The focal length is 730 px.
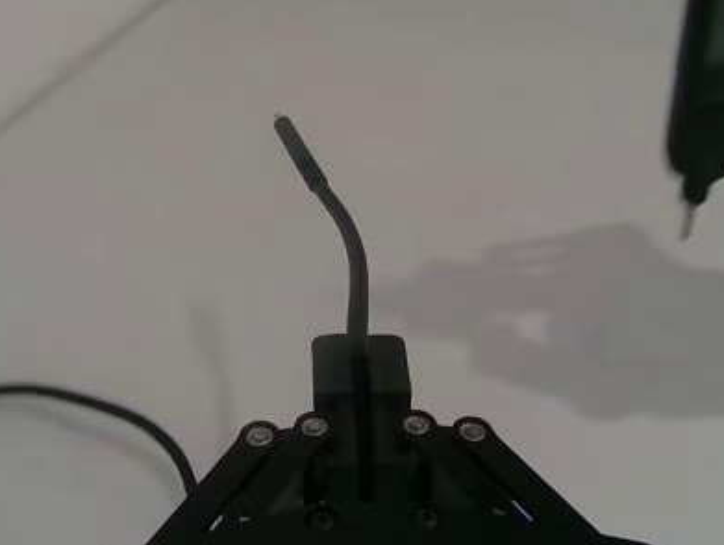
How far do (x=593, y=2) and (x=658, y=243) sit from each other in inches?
9.93

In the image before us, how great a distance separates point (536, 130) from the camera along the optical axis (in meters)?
0.402

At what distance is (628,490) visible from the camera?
9.68 inches

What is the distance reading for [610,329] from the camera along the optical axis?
0.296 m

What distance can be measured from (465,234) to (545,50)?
0.603ft

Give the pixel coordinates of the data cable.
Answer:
[352, 253]

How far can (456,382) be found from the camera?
284 mm

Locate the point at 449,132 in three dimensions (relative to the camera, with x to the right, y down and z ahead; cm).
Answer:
(4.8, -7.8, 40.9)

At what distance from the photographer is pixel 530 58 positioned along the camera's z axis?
46.2cm

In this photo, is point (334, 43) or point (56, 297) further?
point (334, 43)

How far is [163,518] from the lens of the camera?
25.4 cm

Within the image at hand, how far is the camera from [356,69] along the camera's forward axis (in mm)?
471

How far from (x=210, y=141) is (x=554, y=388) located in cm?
24.7

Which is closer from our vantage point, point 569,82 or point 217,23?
point 569,82

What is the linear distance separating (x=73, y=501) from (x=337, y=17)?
39.1cm

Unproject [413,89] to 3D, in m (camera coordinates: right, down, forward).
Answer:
(0.031, -0.111, 0.447)

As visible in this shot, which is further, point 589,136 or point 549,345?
point 589,136

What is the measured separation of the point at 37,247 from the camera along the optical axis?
0.364 metres
